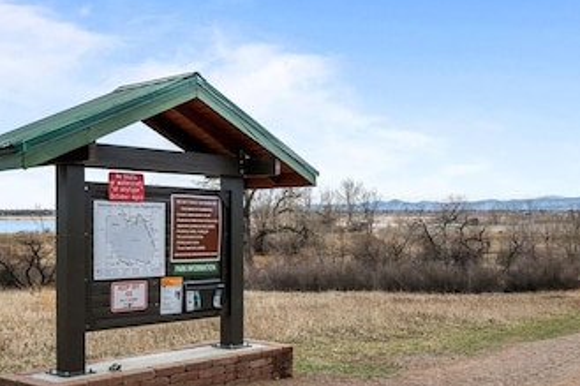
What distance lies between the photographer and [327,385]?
9.88 m

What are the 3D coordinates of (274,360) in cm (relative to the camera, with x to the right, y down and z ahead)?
(-20, 216, 1013)

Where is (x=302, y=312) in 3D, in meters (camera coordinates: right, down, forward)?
(0.33, 3.23, 21.28)

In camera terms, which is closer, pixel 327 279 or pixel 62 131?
pixel 62 131

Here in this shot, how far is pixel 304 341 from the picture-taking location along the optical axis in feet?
49.7

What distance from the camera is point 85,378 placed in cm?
812

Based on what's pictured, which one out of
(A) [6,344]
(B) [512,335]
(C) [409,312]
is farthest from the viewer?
(C) [409,312]

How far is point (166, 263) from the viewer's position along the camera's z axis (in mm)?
9405

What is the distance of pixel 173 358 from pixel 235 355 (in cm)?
80

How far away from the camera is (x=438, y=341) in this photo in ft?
50.5

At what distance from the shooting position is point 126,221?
895 cm

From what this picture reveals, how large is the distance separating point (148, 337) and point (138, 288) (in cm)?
696

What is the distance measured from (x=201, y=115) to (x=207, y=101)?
432 millimetres

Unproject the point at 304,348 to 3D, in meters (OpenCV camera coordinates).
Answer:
(0.25, 2.74, 13.88)

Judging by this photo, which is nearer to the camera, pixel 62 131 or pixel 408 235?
pixel 62 131

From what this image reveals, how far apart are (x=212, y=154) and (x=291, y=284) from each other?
3375 cm

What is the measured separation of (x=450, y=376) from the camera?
35.5ft

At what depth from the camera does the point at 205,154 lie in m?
9.87

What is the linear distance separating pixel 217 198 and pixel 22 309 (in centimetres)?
1333

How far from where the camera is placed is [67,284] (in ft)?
27.5

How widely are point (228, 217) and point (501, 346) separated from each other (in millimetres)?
6997

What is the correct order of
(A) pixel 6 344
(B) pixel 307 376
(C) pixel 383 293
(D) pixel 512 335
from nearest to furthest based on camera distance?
(B) pixel 307 376
(A) pixel 6 344
(D) pixel 512 335
(C) pixel 383 293
